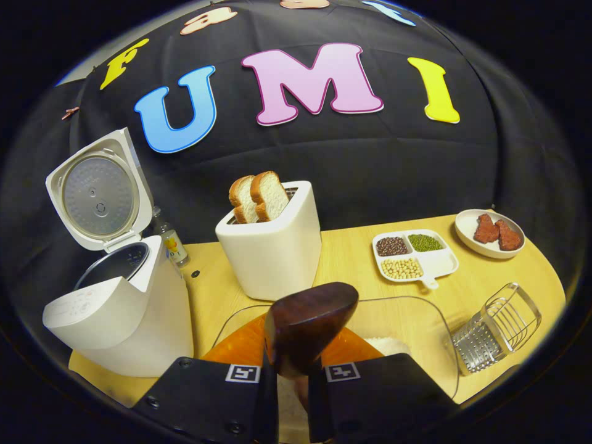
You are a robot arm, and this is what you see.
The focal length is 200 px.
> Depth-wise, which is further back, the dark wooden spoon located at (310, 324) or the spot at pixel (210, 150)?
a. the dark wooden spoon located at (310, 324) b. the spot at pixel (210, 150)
b. the spot at pixel (210, 150)
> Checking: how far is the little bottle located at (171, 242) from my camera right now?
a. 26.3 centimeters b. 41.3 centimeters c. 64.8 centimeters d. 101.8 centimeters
b. 41.3 centimeters
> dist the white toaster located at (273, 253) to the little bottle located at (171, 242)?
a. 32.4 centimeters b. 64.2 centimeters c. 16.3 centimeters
a. 32.4 centimeters
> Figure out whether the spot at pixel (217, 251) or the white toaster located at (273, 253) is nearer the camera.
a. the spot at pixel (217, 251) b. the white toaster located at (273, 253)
b. the white toaster located at (273, 253)
